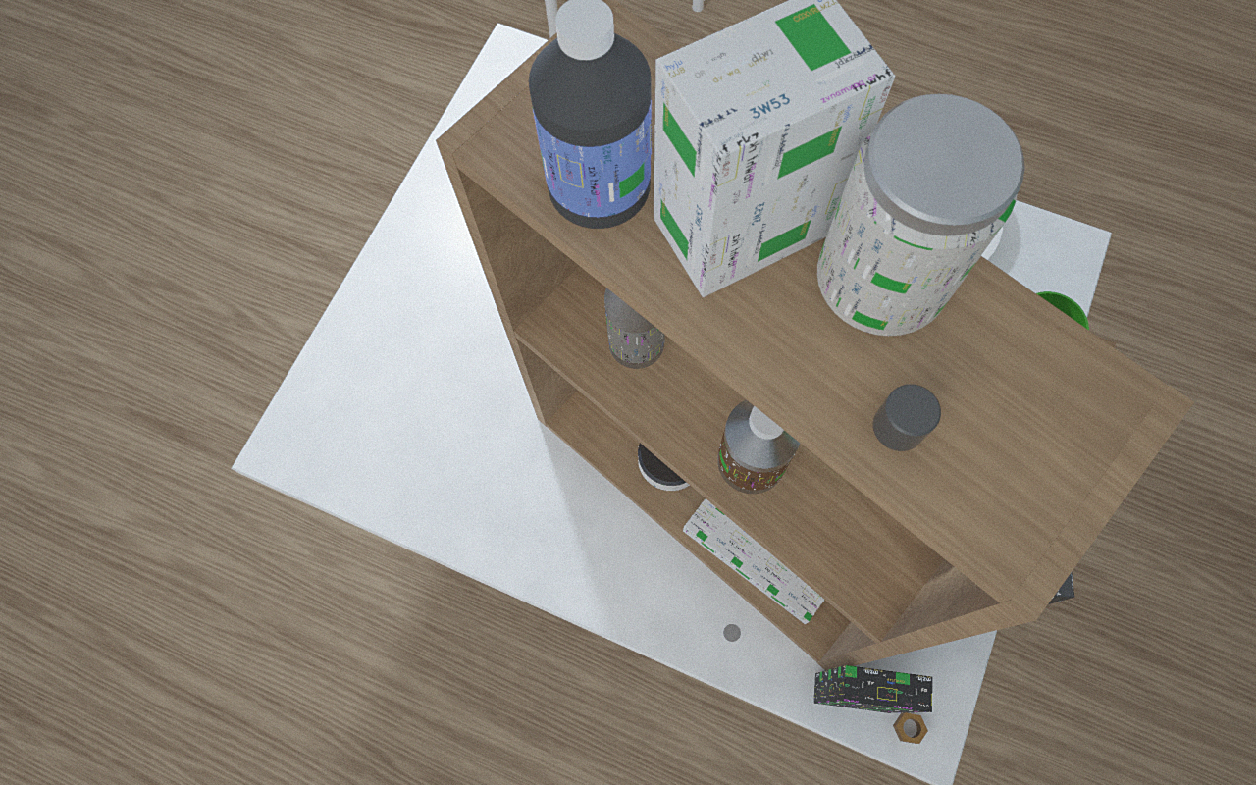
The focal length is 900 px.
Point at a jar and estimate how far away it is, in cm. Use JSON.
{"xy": [918, 212], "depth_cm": 44.1}
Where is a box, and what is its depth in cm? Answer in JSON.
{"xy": [761, 136], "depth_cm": 43.6}
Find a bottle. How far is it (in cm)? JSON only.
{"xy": [593, 118], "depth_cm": 49.3}
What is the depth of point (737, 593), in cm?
112.2
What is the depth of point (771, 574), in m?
1.082
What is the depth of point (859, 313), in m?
0.545
